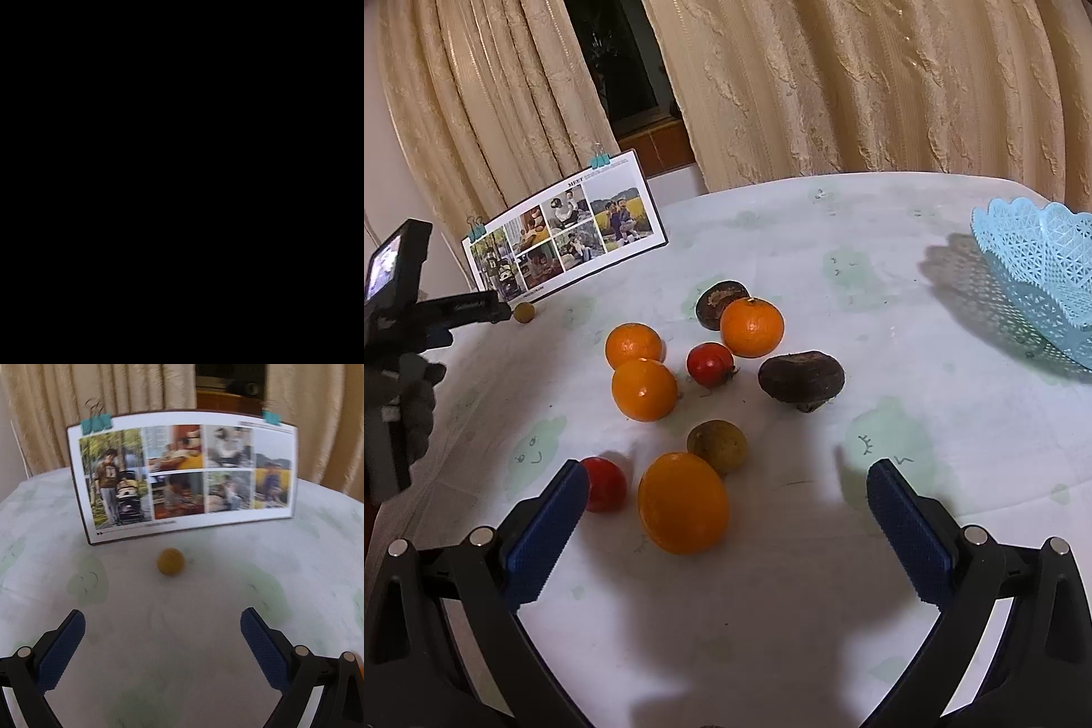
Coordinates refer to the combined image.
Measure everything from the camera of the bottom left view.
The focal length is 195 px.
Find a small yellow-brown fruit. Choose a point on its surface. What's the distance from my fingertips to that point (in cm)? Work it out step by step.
Where the fingertips would meet: at (162, 606), depth ≈ 13.1 cm
Small yellow-brown fruit: at (170, 561), depth ≈ 18.1 cm
Forward = object depth - fingertip depth = 18.1 - 13.1 = 5.0 cm
Right of the fingertips ≈ 0.8 cm
Down from the fingertips ≈ -2.9 cm
Straight-line distance = √(forward² + right² + down²) = √(5.0² + 0.8² + (-2.9)²) = 5.8 cm
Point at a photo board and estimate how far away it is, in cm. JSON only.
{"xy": [183, 475], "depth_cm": 20.1}
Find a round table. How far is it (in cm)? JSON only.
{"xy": [196, 662], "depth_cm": 13.4}
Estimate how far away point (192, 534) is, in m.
0.232
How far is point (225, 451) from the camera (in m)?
0.191
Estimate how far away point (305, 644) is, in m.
0.129
